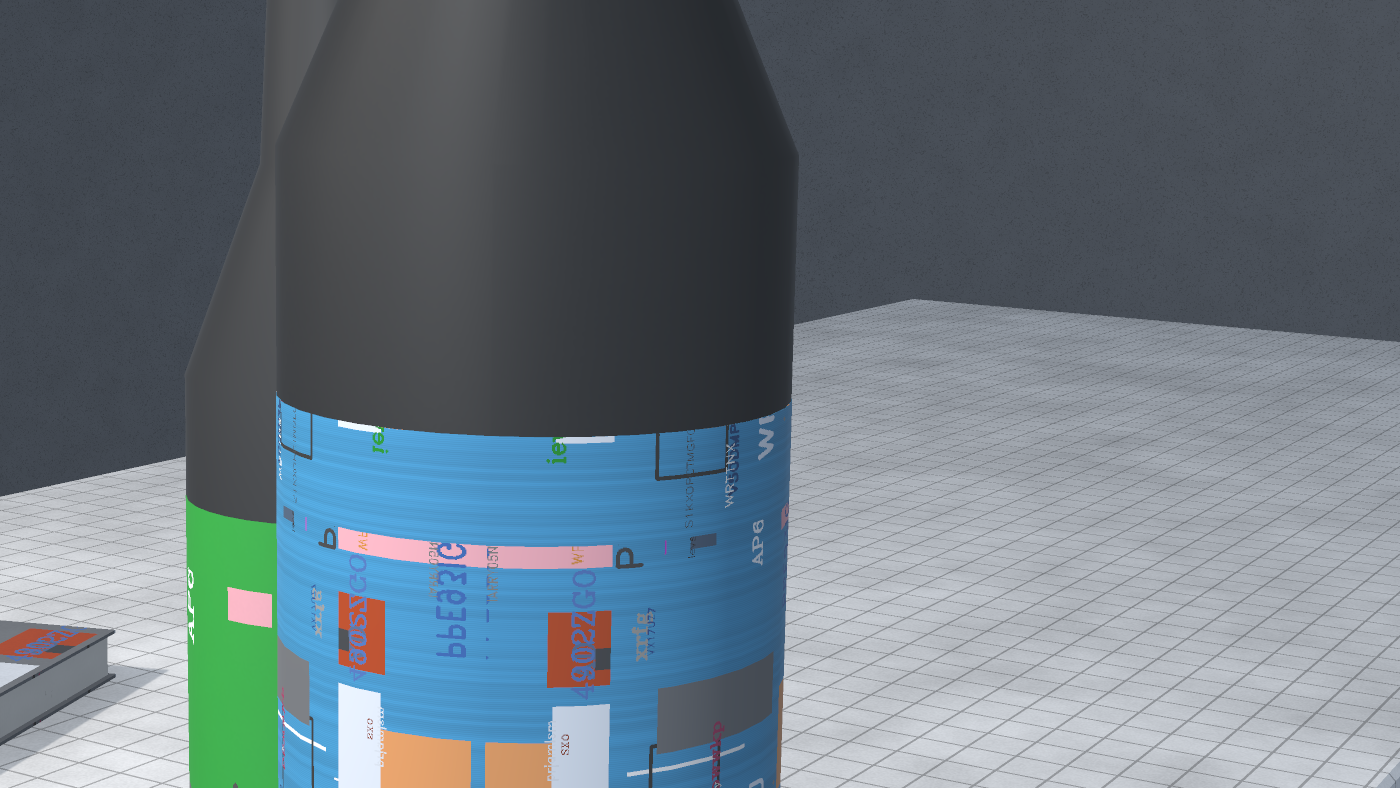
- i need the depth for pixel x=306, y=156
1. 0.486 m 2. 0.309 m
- 2
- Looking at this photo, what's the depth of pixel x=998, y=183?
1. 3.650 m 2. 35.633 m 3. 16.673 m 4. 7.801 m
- 1
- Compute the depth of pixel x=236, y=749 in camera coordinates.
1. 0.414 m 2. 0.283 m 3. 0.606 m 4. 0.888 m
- 1
